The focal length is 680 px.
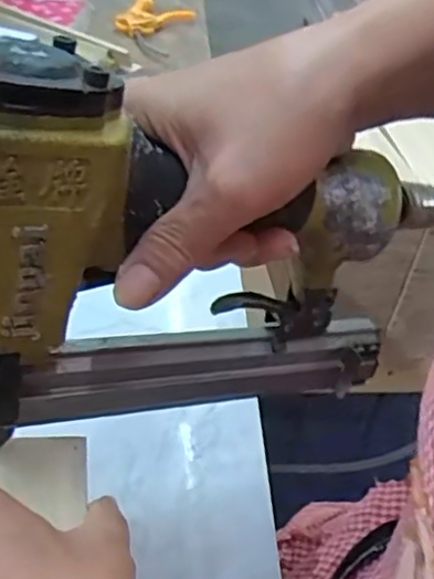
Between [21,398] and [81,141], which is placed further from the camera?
[21,398]

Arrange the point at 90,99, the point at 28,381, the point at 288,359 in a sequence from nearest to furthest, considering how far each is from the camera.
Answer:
the point at 90,99, the point at 28,381, the point at 288,359

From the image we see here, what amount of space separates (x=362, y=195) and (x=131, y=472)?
0.647 ft

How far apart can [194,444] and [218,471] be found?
2.3 cm

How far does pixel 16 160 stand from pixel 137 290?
69 millimetres

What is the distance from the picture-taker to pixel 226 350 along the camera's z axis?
12.93 inches

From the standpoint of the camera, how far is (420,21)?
25.4 cm

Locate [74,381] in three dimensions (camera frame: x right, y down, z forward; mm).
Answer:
(-62, 40, 292)

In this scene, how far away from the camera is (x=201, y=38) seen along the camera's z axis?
0.997m

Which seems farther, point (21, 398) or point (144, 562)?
point (144, 562)

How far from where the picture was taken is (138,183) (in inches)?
9.76

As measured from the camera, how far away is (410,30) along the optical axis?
253 millimetres

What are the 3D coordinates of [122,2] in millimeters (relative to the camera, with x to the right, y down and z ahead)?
(-153, -457, 1107)

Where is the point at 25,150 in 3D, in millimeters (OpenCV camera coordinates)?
(-58, -42, 206)

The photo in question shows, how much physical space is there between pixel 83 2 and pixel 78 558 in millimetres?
1008

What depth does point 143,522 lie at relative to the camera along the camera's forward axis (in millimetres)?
351

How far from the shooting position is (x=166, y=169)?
254 mm

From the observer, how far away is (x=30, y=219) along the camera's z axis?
0.219 m

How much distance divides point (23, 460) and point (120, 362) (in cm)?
6.2

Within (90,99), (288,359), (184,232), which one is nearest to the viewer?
(90,99)

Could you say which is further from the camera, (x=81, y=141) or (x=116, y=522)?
(x=116, y=522)

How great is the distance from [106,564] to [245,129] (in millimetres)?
156

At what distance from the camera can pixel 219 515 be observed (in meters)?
0.360
